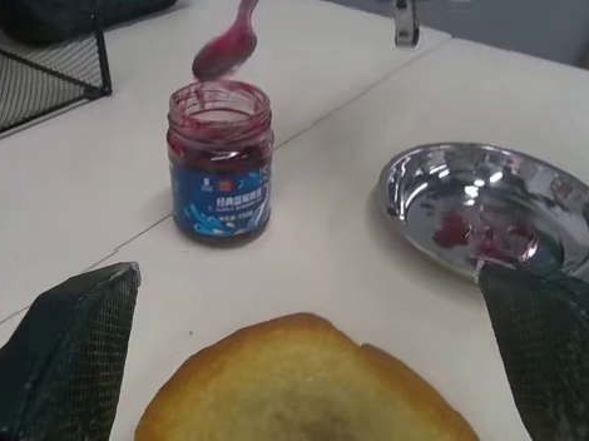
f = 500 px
Input: Going by the picture alone, is the bowl at (471, 204) up or down from the jam jar? One word.
Output: Down.
Input: right or left: where does the jam jar have to go to get to the bowl at (471, 204)?
Output: Right.
Input: Is the jam jar under 7 cm across?
Output: Yes.
